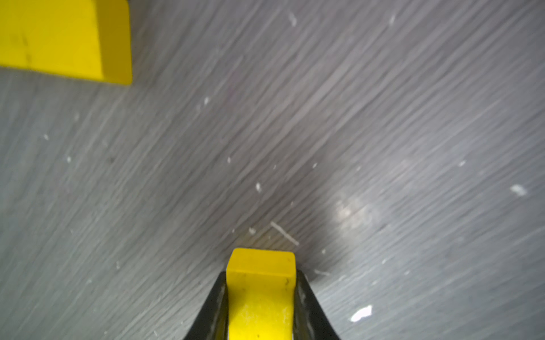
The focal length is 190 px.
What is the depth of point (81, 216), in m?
0.103
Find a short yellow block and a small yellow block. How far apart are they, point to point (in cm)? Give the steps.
Short yellow block: pixel (69, 38), depth ≈ 6.5 cm
Small yellow block: pixel (262, 273), depth ≈ 8.0 cm
Offset across the image ≈ 10.6 cm
Depth offset = 8.0 − 6.5 = 1.5 cm
Straight-line distance = √(offset across the image² + depth offset²) = √(10.6² + 1.5²) = 10.7 cm
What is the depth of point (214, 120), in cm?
8.1
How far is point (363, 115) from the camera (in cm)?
7.3
